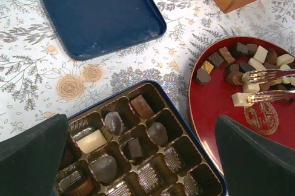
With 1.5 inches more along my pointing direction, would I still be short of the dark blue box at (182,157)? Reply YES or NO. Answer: YES
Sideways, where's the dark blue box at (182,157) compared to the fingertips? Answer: 2.2 inches right
